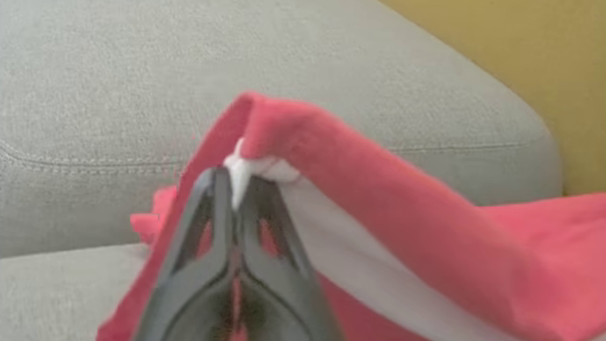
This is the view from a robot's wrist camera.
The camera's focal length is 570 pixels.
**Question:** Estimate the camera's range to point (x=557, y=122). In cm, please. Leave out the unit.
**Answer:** 64.4

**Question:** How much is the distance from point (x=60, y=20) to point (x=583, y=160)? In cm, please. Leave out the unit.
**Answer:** 55.3

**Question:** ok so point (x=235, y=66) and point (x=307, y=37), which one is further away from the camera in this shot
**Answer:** point (x=307, y=37)

